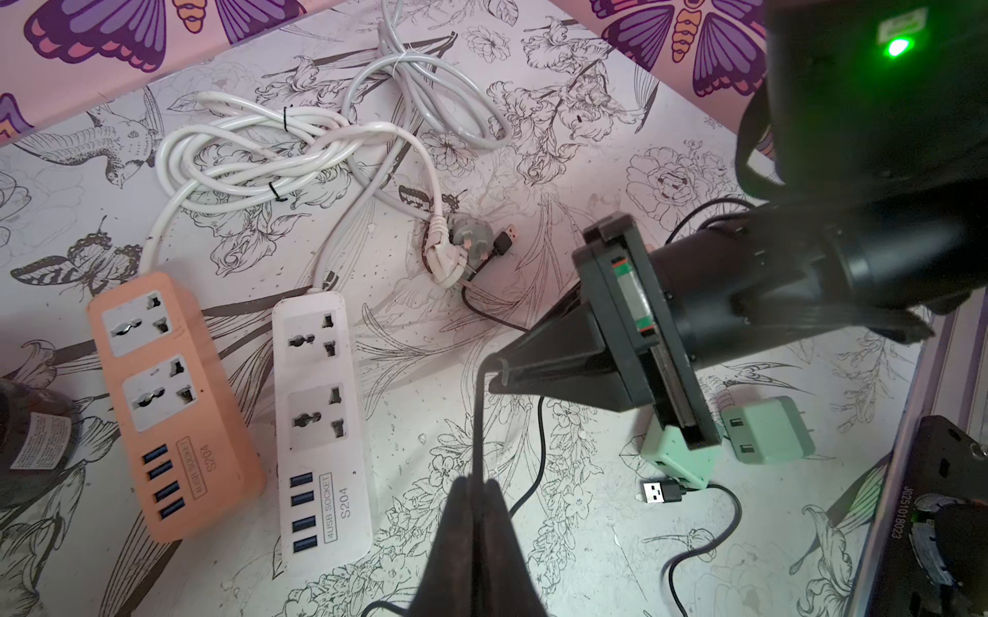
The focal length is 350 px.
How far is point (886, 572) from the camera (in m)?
0.255
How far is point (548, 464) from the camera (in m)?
0.254
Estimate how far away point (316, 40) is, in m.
0.395
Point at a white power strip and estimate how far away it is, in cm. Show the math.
Position in the image: (324, 487)
Endpoints: (277, 435), (362, 429)
Size in pixels = √((362 - 277)² + (435 - 429)²) = 85 px
Physical size ≈ 5.0 cm
Distance from the camera = focal length × physical size / size in pixels = 350 × 5.0 / 85 = 20.6 cm
